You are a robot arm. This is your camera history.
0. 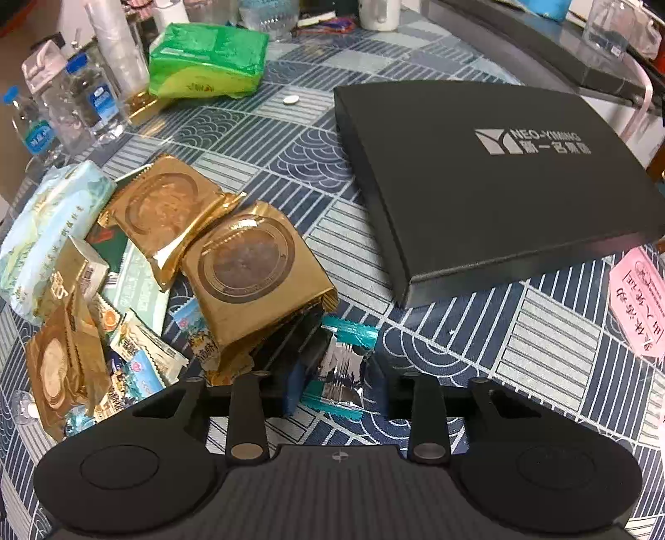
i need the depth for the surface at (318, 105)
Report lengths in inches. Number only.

11.1

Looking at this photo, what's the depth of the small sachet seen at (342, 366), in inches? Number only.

6.2

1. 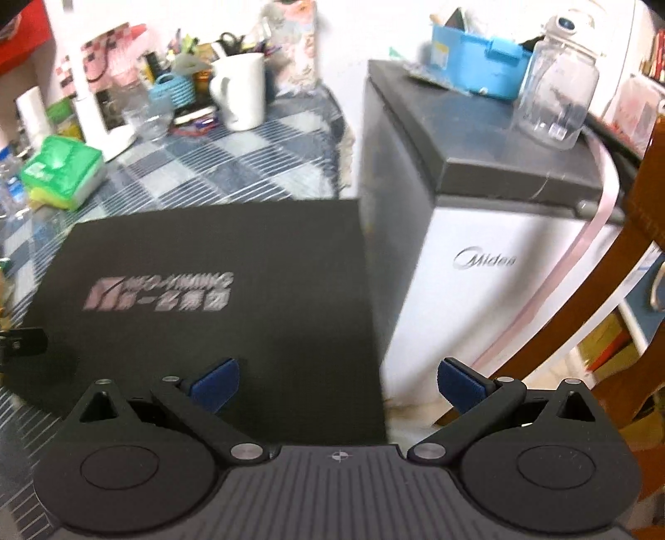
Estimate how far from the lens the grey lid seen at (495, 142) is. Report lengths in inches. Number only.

12.0

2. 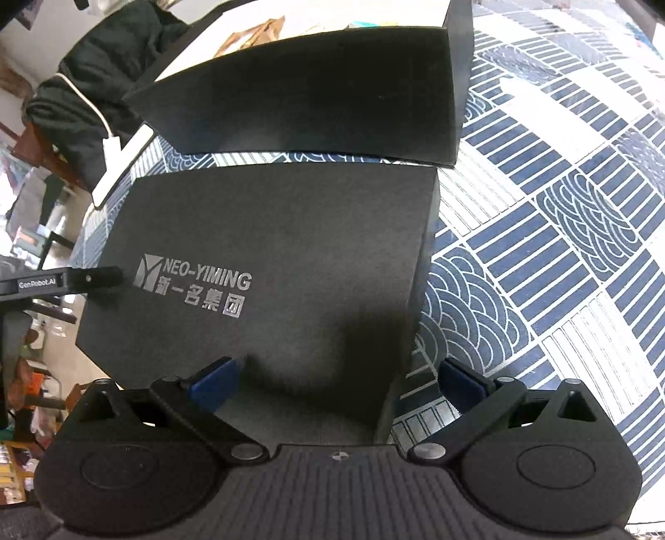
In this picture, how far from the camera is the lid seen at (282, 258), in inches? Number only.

6.3

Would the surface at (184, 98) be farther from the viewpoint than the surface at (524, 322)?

Yes.

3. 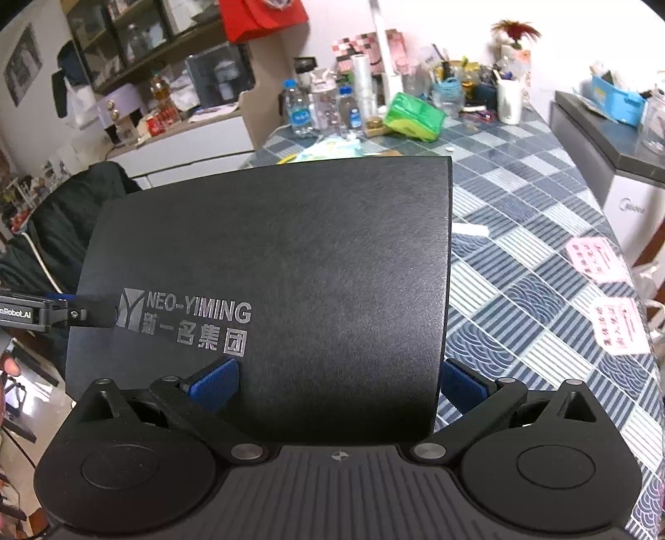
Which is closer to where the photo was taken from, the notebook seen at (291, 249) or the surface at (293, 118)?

notebook seen at (291, 249)

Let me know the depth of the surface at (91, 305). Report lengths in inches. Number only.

6.6

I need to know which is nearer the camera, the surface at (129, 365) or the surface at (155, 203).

surface at (129, 365)

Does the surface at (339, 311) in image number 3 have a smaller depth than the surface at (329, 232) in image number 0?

Yes.

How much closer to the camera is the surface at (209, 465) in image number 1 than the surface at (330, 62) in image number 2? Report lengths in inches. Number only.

3.8

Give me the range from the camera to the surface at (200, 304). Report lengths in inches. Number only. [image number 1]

6.9

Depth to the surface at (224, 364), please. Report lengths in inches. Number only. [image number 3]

4.8

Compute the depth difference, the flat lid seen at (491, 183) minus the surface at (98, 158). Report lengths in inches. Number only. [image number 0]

-4.4

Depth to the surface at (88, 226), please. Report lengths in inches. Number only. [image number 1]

9.6

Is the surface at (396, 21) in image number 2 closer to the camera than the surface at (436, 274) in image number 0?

No.

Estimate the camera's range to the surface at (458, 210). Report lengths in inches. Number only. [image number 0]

6.6

